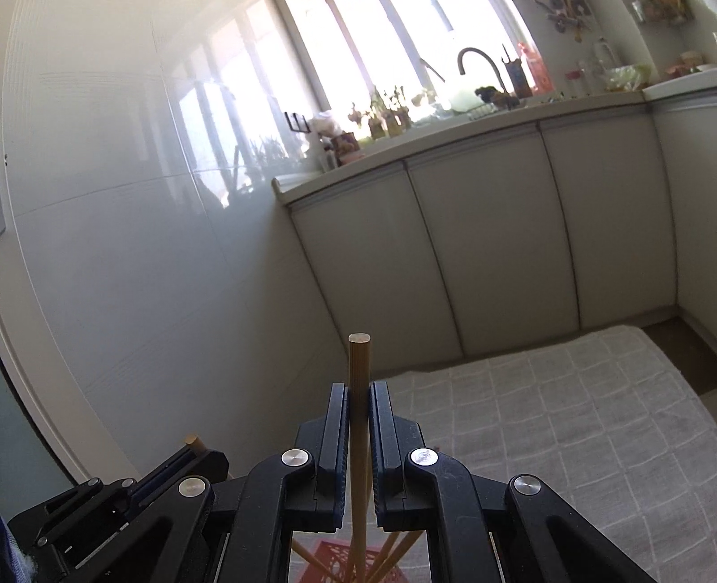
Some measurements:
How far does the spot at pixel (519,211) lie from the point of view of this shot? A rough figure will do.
Roughly 79 cm.

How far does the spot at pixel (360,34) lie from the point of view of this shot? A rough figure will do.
Roughly 120 cm.

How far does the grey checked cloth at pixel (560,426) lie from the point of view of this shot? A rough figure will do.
Roughly 36 cm.

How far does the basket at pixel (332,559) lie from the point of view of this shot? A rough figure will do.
Roughly 24 cm.

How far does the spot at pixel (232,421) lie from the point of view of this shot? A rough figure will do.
Roughly 62 cm.

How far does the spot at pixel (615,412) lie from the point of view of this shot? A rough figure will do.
Roughly 33 cm.

